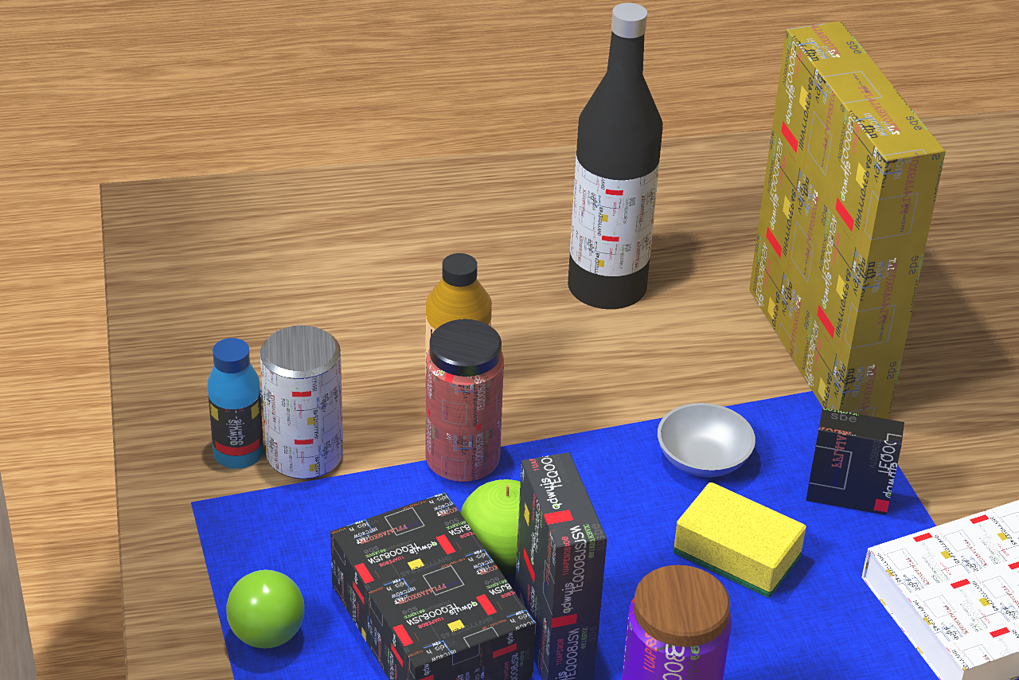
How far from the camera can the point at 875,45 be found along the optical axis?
3659 millimetres

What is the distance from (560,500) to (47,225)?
1882 millimetres

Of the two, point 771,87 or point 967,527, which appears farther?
point 771,87

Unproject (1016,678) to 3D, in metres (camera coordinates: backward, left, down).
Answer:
(-1.576, -0.395, 0.263)

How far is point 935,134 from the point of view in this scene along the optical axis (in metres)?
2.147

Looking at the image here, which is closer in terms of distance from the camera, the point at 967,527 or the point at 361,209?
the point at 967,527

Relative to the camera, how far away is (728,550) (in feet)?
5.337

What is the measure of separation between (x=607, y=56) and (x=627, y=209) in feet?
5.945

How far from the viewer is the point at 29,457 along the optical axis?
2778 mm

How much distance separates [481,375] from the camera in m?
1.646

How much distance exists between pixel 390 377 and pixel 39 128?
1.736 meters

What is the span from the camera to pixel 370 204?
2.020 meters

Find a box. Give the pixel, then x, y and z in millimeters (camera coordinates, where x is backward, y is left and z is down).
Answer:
(843, 219), at (-1697, -280, -101)

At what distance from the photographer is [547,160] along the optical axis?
82.16 inches

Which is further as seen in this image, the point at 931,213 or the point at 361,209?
the point at 361,209

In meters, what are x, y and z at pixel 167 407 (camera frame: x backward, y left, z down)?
(-1.783, 0.302, 0.059)

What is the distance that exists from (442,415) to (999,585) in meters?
0.469

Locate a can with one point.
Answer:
[302,401]

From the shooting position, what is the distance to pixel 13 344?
2.957 metres
